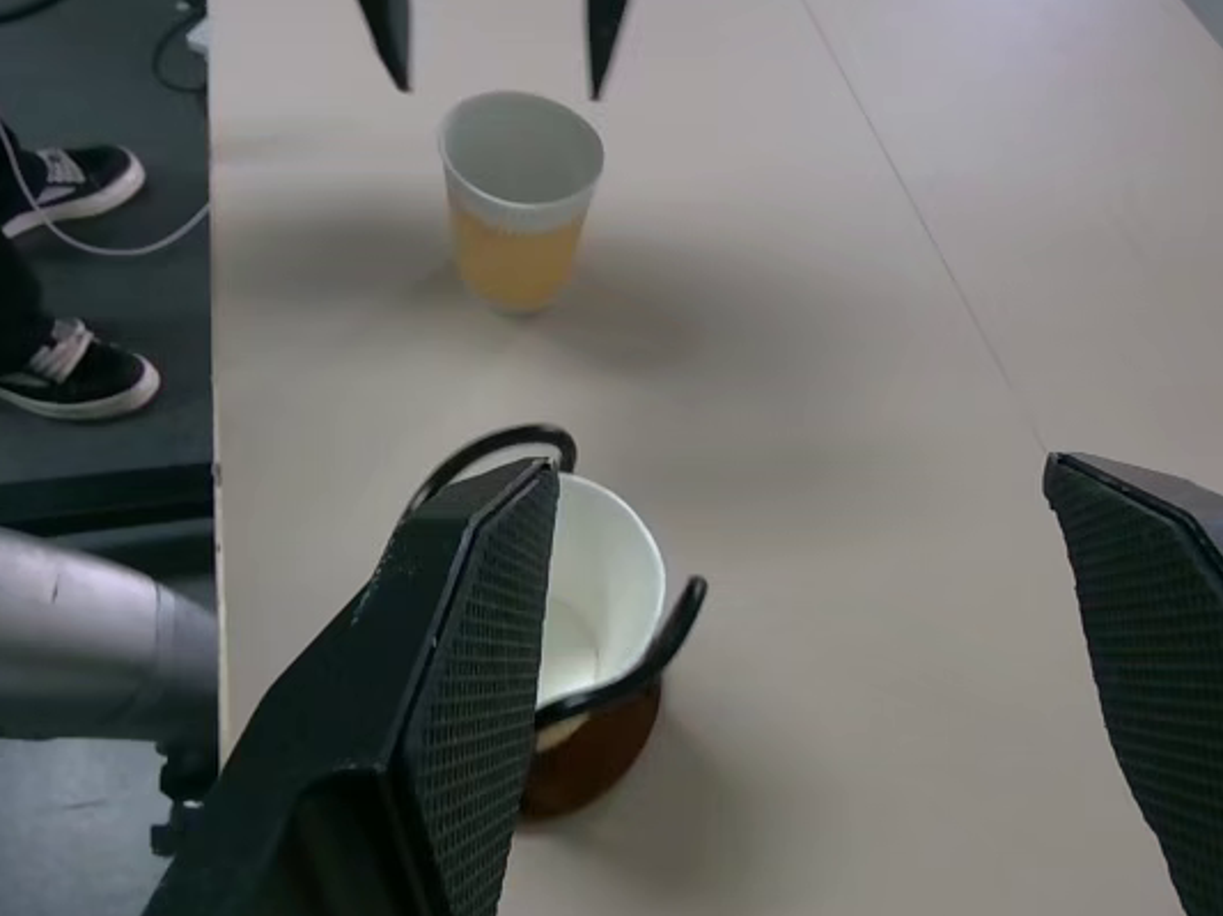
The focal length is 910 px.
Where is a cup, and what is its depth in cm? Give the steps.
Position in the image: (522, 159)
Edges: (520, 92), (520, 311)
Size in pixels = 311 - 92 = 219 px
True size: about 10.1 cm
Depth = focal length * true size / size in pixels = 910 * 10.1 / 219 = 42.0 cm
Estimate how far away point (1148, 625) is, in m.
0.081
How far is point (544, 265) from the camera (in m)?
0.416
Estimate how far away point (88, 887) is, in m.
0.869
